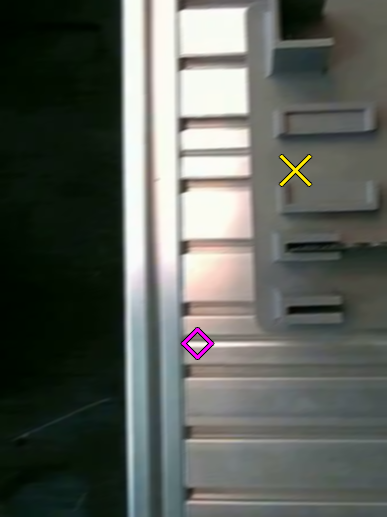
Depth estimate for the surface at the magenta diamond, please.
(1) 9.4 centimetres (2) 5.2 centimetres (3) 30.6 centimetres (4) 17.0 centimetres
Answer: (3) 30.6 centimetres
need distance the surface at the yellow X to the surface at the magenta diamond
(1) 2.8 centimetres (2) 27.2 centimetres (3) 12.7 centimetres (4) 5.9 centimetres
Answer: (3) 12.7 centimetres
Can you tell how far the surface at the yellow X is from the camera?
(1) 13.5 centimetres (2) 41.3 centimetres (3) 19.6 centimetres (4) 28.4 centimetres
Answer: (4) 28.4 centimetres
